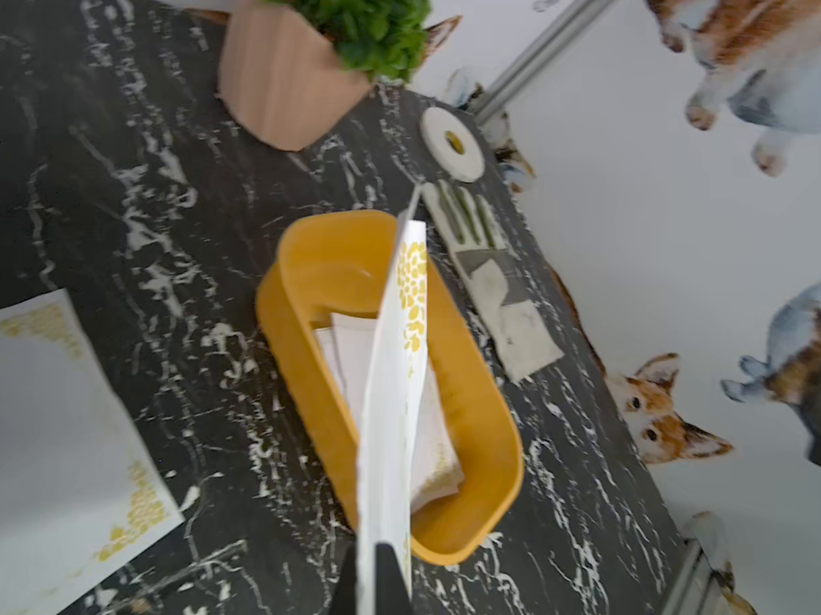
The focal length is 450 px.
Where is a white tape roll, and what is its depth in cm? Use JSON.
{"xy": [451, 144], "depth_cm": 67.8}
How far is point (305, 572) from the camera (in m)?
0.29
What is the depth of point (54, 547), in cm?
21.4
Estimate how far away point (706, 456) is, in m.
0.63
